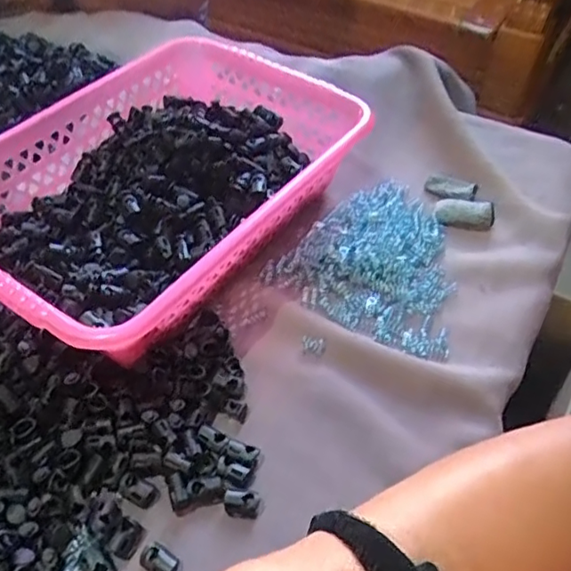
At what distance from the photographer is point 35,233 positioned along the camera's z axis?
1.458 feet

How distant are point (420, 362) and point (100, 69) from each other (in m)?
0.45

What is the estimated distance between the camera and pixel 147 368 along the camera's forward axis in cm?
38.5

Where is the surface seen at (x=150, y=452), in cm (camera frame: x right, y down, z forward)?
(-8.1, 10.0, 35.3)

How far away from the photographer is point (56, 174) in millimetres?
481

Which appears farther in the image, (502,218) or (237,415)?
(502,218)

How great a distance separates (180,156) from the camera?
0.49m

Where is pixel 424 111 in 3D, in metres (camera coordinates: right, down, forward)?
(0.144, -0.180, 0.610)

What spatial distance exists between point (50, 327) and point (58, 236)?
135 mm

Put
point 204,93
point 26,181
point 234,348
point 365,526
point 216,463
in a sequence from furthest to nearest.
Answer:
point 204,93
point 26,181
point 234,348
point 216,463
point 365,526

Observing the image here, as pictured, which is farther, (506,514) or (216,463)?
(216,463)

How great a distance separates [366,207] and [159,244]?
178 mm

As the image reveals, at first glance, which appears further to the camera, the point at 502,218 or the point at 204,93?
the point at 204,93

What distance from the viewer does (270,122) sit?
532 millimetres

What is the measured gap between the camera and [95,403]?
0.37 meters

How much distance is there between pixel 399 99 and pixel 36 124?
0.36 m

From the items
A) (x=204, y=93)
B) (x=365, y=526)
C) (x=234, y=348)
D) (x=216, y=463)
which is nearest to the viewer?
(x=365, y=526)

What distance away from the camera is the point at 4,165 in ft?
1.48

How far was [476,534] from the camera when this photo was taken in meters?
0.27

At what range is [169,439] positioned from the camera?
14.10 inches

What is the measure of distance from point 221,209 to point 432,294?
0.572 feet

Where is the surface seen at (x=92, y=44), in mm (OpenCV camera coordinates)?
(-238, -298, 726)

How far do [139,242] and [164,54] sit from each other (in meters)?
0.20
